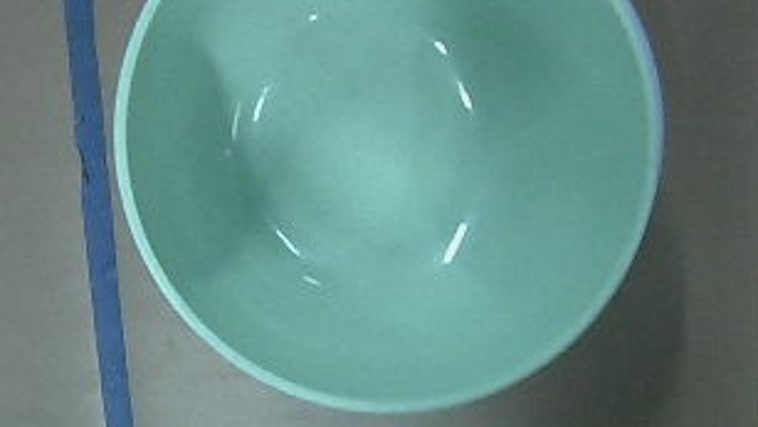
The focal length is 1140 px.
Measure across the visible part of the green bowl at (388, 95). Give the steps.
Actual span ~ 15.3 cm
Edge pixels: (142, 12), (630, 256)
Apparent span = sqrt((630 - 142)**2 + (256 - 12)**2) = 546 px
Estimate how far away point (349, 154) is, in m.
0.394
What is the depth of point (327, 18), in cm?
37.9
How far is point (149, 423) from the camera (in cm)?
42.1
